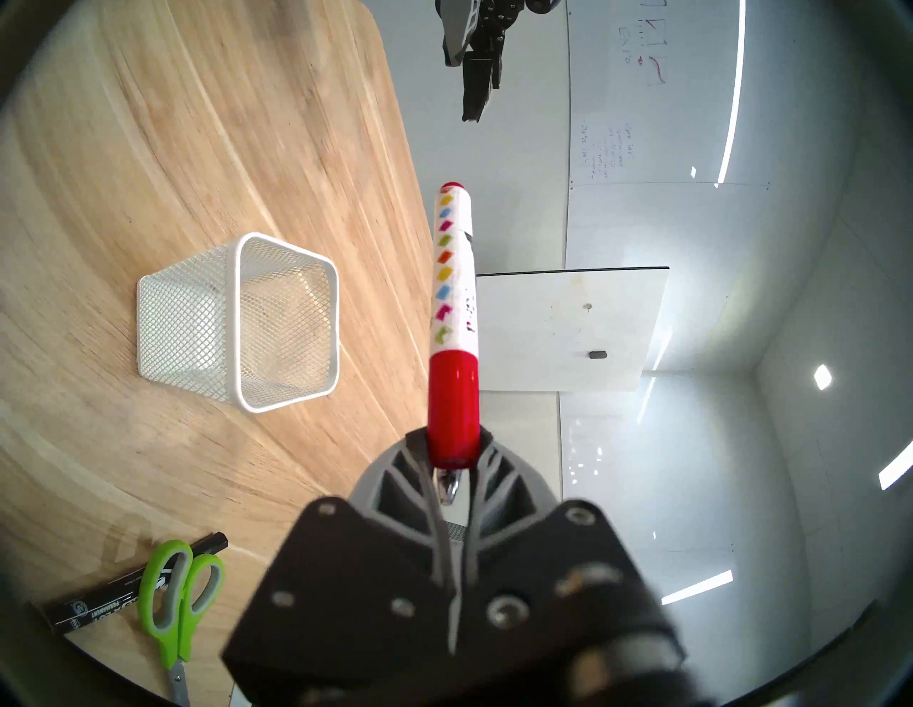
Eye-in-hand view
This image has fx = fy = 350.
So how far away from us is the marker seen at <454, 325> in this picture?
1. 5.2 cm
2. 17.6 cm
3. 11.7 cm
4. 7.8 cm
3
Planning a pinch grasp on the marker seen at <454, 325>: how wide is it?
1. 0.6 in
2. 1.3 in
1
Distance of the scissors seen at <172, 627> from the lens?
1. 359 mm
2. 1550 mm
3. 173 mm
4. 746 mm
3
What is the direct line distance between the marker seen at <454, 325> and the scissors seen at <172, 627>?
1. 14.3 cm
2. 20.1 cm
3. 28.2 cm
3
